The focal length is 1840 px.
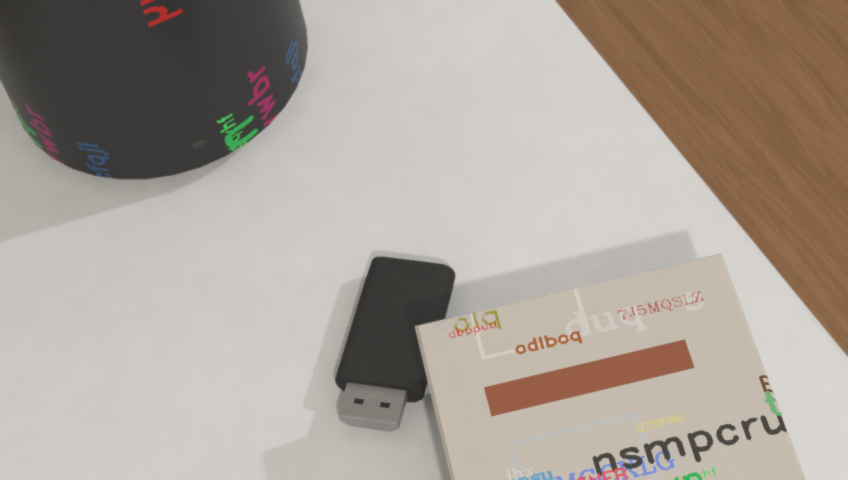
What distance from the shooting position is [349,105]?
1.559 ft

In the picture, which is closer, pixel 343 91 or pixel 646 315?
pixel 646 315

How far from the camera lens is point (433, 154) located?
1.517 ft

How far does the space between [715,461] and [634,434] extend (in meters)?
0.017

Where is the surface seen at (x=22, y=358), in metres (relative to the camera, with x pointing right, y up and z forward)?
(-0.097, -0.029, 0.441)

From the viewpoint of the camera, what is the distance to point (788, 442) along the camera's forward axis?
37.0cm

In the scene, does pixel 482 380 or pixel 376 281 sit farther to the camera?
pixel 376 281

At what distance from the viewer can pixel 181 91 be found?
17.29 inches

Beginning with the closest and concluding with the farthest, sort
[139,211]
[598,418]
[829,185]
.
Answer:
[598,418] < [139,211] < [829,185]

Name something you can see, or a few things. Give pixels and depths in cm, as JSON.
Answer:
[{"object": "plug", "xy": [390, 340], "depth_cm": 42.2}]

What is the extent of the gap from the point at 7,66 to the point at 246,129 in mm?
60

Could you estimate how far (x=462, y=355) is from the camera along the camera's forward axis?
392 mm

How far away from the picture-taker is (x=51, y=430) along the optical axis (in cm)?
42.8

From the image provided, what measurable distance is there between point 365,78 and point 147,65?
7.1cm

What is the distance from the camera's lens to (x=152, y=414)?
0.427 metres

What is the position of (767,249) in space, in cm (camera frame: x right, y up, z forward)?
(26.0, -0.7, 138.8)

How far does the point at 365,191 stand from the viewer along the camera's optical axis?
18.03 inches
